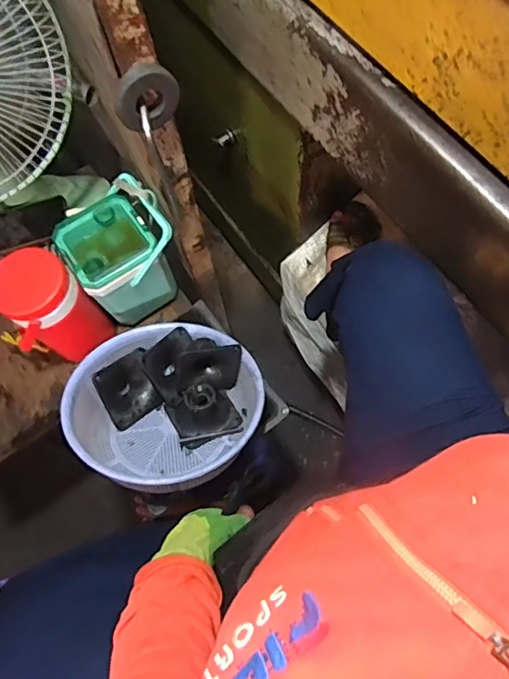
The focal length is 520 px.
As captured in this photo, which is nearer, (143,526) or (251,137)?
(143,526)

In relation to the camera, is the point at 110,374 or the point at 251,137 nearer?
the point at 110,374

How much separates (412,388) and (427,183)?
8.52 inches

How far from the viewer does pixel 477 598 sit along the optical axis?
0.206 meters

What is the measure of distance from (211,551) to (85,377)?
310 millimetres

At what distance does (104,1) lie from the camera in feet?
1.494

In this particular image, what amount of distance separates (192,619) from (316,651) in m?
0.277

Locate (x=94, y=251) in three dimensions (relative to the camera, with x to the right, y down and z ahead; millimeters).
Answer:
(-238, -132, 790)

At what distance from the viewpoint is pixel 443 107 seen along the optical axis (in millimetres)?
492

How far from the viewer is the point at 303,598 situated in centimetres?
26.0

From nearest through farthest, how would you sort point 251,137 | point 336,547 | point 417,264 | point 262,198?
1. point 336,547
2. point 417,264
3. point 251,137
4. point 262,198

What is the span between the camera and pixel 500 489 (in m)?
0.269

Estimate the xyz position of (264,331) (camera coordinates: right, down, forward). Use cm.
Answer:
(2.7, -2.1, 138.7)

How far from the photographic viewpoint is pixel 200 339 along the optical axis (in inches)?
31.03

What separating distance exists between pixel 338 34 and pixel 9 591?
0.708 m

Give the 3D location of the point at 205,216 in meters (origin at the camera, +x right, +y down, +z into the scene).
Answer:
(-0.130, -0.332, 1.416)

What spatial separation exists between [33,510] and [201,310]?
0.673m

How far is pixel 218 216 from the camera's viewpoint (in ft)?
4.498

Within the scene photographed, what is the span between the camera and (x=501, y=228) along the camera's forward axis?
1.598 feet

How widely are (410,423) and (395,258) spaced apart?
16.4 cm

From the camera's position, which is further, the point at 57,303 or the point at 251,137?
the point at 251,137

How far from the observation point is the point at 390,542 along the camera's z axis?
27.3 centimetres

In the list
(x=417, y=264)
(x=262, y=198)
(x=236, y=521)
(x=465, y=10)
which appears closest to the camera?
(x=465, y=10)
